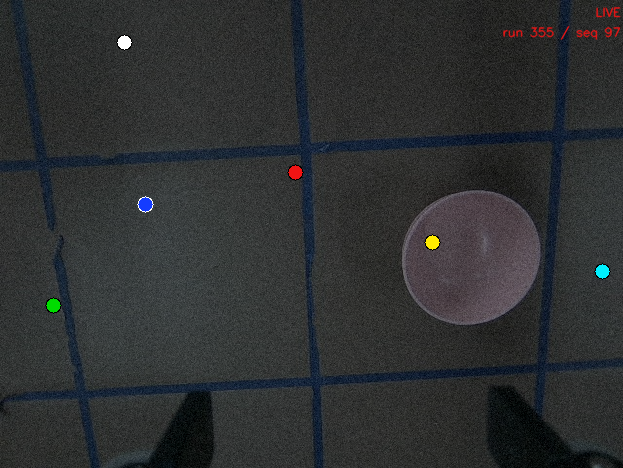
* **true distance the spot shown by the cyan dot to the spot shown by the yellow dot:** 17.8 centimeters
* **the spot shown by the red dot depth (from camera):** 42.1 centimeters
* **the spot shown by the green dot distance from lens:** 44.5 centimeters
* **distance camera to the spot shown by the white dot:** 39.3 centimeters
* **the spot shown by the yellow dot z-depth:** 43.4 centimeters
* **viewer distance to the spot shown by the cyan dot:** 45.0 centimeters
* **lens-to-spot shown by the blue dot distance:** 42.5 centimeters
